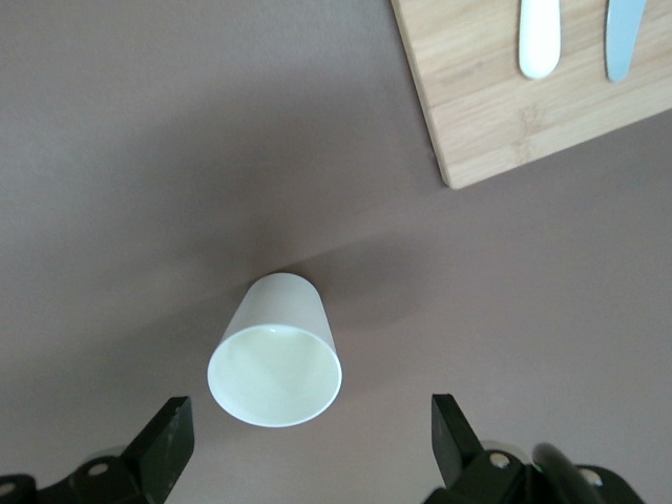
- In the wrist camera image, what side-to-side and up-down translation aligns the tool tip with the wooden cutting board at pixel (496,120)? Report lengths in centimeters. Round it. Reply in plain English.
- 11 centimetres to the right and 13 centimetres up in the end effector's frame.
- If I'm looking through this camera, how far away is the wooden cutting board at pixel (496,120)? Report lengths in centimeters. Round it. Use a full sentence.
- The wooden cutting board at pixel (496,120) sits about 24 centimetres away.
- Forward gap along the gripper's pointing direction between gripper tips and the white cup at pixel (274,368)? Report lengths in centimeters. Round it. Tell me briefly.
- 11 centimetres or so.
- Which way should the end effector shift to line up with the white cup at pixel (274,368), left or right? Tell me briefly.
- Pretty sure it's left.
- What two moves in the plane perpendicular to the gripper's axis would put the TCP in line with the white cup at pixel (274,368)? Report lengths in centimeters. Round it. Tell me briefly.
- Move 3 centimetres to the left and 3 centimetres down.
